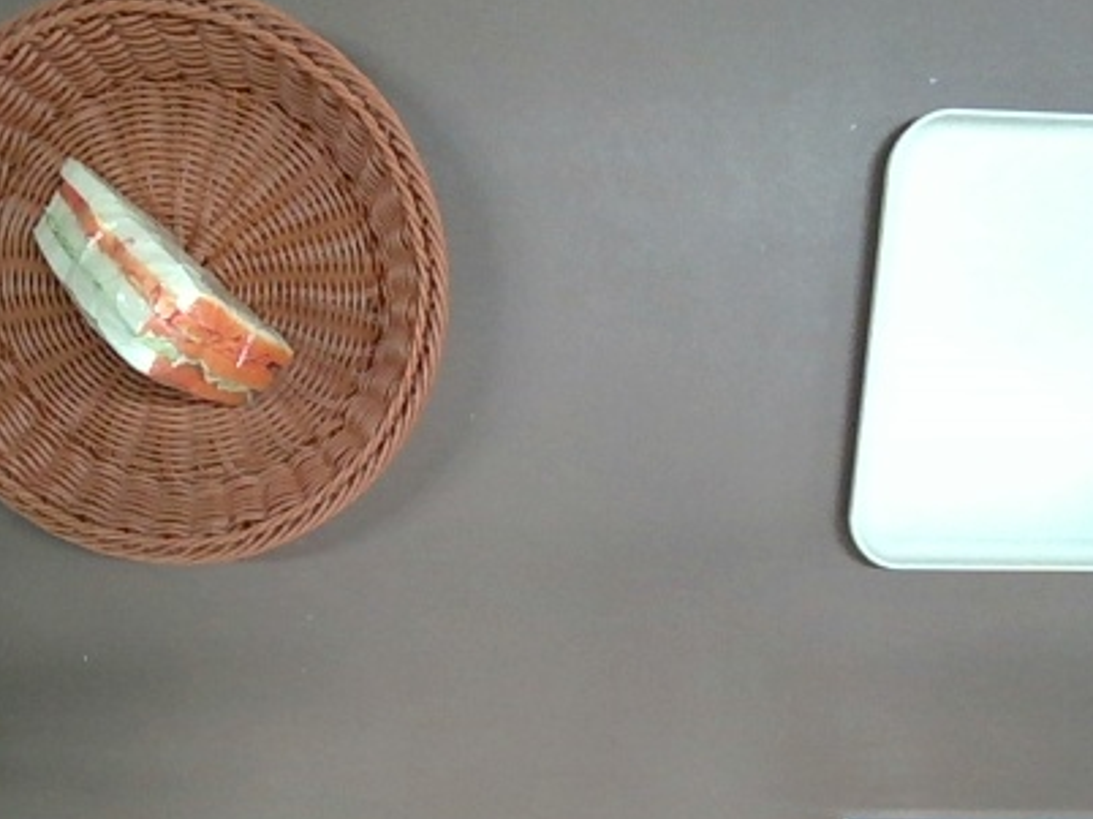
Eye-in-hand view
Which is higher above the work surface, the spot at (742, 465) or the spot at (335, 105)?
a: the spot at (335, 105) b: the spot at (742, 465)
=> a
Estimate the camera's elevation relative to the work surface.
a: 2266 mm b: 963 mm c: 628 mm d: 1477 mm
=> c
